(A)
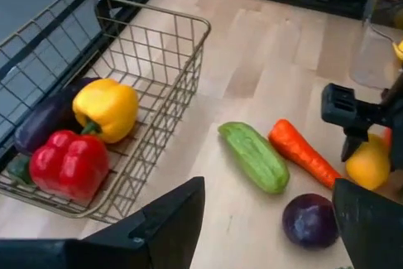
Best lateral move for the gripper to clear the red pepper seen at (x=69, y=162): right.
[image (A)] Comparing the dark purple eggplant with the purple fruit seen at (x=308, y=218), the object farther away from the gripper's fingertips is the dark purple eggplant.
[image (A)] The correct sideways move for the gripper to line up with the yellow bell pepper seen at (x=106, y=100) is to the left.
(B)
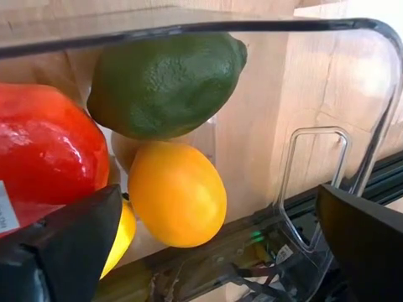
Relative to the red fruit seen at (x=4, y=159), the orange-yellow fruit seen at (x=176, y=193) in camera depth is farther.
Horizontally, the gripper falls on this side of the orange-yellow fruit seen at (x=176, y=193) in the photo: right
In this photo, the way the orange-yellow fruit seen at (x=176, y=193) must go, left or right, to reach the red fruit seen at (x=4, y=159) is left.
